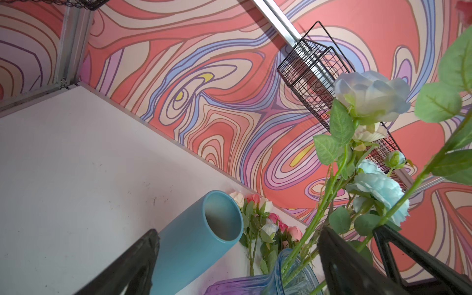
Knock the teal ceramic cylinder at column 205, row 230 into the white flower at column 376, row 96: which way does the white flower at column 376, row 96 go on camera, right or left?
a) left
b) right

b

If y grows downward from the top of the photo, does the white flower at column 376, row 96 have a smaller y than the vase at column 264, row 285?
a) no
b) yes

b

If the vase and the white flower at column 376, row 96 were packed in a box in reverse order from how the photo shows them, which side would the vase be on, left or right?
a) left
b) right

b

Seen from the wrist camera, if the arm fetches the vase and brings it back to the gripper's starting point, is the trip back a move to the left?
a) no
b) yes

b

